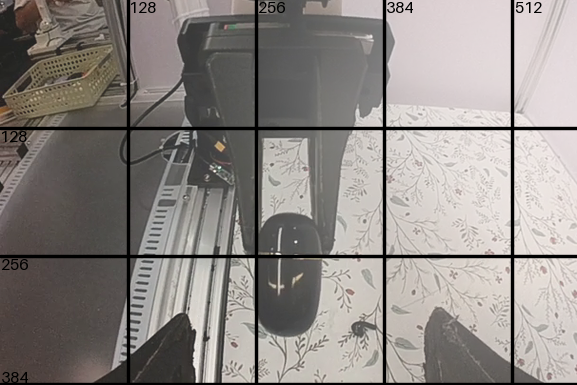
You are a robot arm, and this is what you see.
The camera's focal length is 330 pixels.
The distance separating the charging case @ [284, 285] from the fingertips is 0.02 metres.
